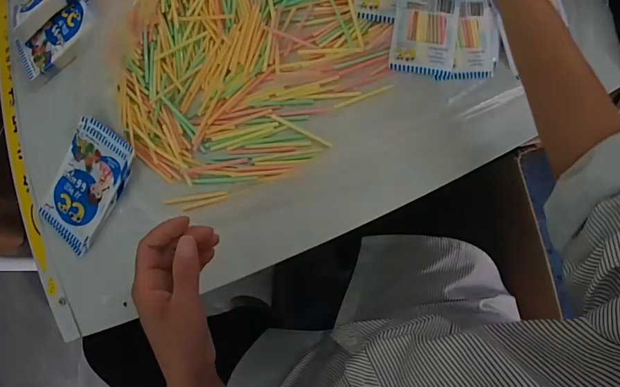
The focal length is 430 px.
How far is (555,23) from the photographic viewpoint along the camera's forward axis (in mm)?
263

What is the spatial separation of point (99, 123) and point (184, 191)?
0.111 metres

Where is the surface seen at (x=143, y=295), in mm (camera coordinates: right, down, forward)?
(-119, 75, 284)

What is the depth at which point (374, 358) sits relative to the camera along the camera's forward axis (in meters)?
0.337

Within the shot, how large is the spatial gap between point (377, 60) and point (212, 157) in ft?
0.602

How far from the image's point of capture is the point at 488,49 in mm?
388

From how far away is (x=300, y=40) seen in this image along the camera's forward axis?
39.6 cm

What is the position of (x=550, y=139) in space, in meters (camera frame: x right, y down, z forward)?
(0.195, -0.039, 0.305)

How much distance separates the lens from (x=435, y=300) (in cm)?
45.9

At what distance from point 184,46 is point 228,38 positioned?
4.7 centimetres

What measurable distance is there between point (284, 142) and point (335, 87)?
0.233 feet

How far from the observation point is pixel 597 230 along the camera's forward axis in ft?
0.795

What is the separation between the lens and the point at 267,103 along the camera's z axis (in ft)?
1.280

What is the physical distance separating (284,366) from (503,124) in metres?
0.374

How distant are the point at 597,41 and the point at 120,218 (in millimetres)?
571

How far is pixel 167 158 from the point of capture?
1.254ft

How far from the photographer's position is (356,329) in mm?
431

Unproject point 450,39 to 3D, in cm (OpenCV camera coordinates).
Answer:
(13.7, -14.8, 38.1)
